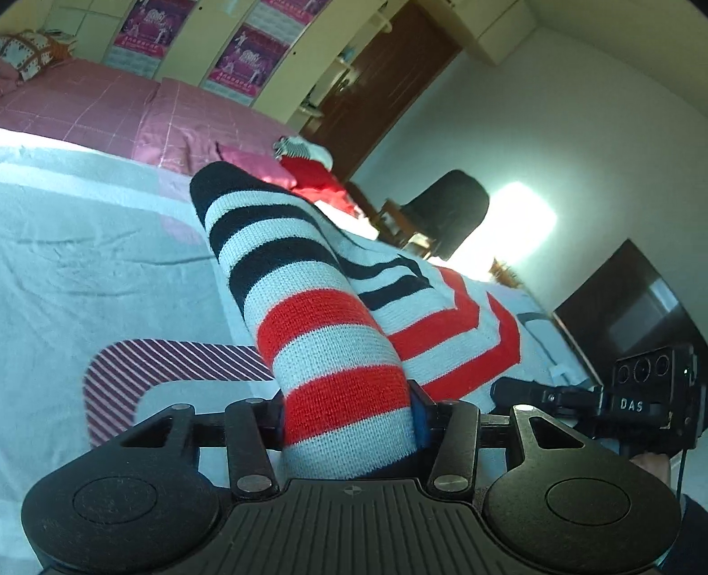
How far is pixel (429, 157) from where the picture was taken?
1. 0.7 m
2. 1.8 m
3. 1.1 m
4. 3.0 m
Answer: 4
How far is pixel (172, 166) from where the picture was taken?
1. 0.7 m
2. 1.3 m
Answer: 1
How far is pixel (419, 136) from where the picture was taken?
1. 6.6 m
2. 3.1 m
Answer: 2
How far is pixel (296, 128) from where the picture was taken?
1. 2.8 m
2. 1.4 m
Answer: 1
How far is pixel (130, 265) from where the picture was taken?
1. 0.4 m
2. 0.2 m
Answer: 2
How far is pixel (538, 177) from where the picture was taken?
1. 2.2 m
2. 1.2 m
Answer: 1
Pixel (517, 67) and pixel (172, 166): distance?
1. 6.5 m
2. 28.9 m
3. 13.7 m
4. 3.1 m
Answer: 4
